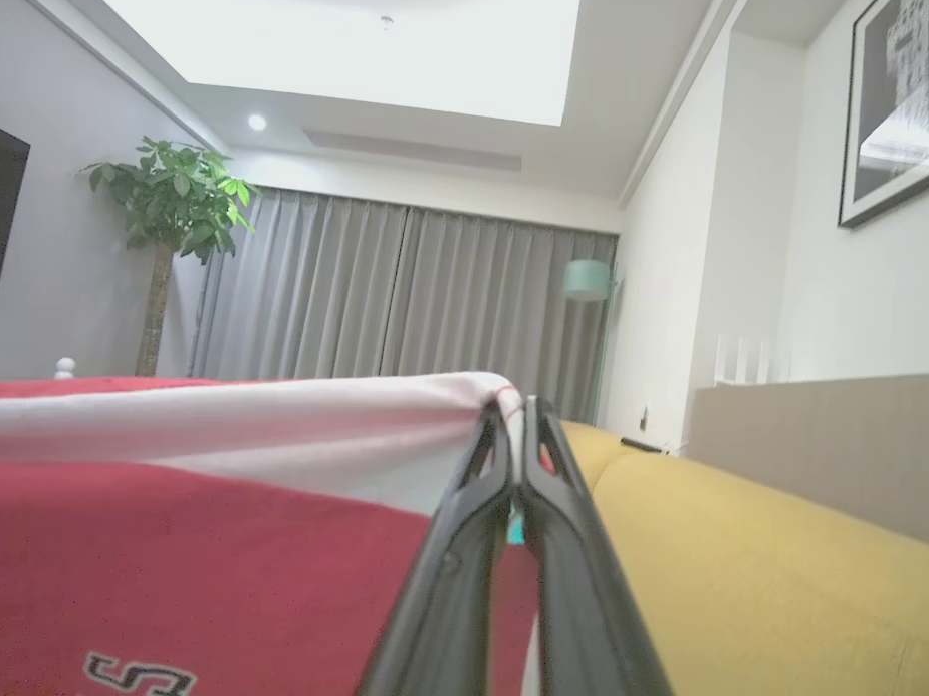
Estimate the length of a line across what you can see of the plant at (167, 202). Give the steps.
True span ≈ 58.9 cm
Edges: (159, 244), (178, 145)
Span in the image = √((178 − 159)² + (244 − 145)²) = 101 px
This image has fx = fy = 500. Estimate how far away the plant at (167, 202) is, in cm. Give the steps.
Distance = focal length × true span ÷ span in the image = 500 × 58.9 ÷ 101 = 291.6 cm
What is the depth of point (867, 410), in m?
0.803
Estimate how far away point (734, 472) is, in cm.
125.4
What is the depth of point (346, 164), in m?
3.650
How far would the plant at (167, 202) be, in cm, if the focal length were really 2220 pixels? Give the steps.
Distance = focal length × true span ÷ span in the image = 2220 × 58.9 ÷ 101 = 1294.6 cm
